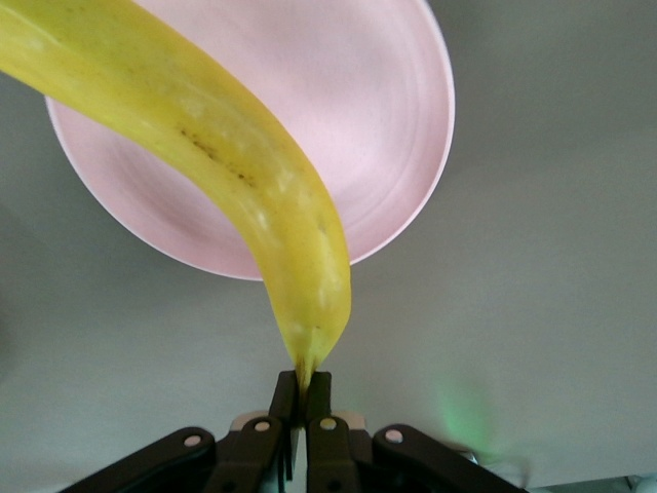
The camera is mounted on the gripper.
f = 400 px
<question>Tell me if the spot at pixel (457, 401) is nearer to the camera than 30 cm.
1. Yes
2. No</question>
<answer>2. No</answer>
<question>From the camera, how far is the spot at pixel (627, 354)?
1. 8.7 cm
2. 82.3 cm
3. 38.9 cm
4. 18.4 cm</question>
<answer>3. 38.9 cm</answer>
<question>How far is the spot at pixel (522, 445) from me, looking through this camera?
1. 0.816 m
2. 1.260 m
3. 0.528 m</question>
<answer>3. 0.528 m</answer>
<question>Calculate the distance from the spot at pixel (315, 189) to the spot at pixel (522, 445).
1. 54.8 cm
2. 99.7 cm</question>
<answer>1. 54.8 cm</answer>
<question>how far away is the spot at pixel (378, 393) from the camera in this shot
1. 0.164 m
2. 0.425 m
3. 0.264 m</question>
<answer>2. 0.425 m</answer>
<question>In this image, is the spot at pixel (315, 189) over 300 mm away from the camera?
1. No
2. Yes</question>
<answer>1. No</answer>
